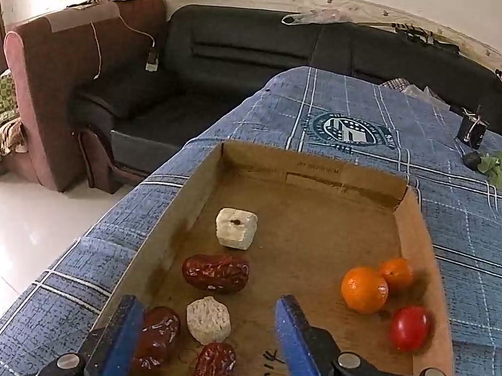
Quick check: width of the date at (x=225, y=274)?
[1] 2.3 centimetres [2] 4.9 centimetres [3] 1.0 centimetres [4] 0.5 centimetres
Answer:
1
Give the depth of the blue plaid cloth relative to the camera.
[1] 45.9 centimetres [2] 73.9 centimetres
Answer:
1
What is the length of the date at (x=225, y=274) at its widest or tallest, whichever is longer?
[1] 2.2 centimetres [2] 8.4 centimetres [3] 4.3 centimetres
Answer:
3
